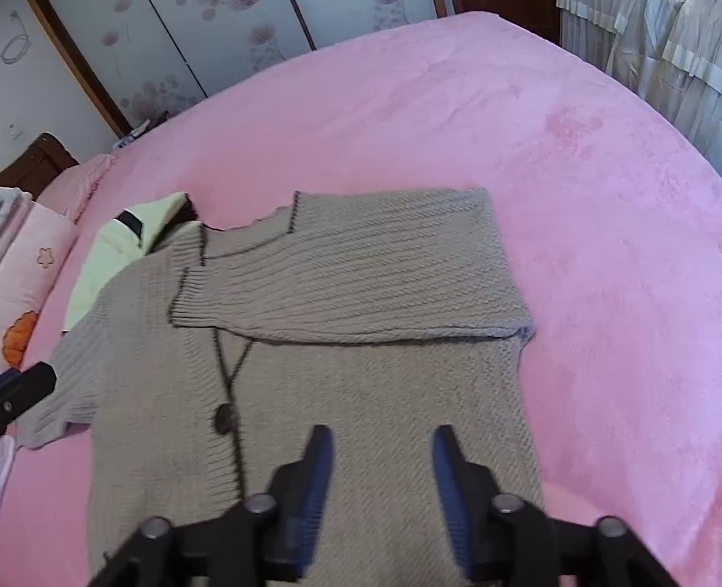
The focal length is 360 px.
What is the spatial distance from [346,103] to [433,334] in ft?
1.96

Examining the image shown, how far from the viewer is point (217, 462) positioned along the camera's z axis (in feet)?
0.93

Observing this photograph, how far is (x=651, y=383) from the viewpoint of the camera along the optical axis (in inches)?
8.24

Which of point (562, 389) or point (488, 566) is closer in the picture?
point (488, 566)

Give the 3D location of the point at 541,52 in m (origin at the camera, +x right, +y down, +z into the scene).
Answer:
(0.396, -0.579, 0.614)

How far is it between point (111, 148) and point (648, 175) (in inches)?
104.11

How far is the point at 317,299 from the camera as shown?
35.7 centimetres

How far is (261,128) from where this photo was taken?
0.75 m

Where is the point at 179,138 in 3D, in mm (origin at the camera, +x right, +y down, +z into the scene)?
(-618, -546, 1027)

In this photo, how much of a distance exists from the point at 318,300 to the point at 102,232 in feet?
1.89

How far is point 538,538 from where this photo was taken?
5.5 centimetres

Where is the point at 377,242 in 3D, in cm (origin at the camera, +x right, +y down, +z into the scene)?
(1.7, -5.4, 37.2)

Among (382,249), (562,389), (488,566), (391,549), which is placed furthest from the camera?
(382,249)

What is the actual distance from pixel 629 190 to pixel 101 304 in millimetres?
725

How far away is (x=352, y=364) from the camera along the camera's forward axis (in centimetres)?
30.5

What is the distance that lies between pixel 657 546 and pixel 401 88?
80.3 cm

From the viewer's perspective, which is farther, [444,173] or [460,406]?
[444,173]

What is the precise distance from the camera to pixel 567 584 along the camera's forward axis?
0.481 feet

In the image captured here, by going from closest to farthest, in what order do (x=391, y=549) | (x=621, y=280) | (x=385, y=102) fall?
(x=391, y=549) → (x=621, y=280) → (x=385, y=102)

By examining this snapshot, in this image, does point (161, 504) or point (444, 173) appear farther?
point (444, 173)

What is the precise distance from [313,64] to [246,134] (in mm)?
472

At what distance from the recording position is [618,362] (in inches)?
9.06

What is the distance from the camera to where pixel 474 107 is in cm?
51.9
